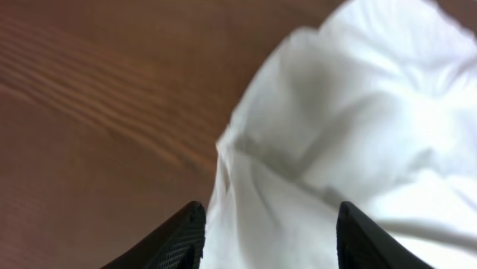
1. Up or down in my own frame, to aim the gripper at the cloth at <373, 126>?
down
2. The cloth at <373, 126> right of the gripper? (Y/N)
Y
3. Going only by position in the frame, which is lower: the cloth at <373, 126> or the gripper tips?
the gripper tips
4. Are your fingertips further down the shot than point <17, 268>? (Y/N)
N
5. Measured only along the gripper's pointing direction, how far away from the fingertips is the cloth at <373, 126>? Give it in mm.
roughly 179 mm
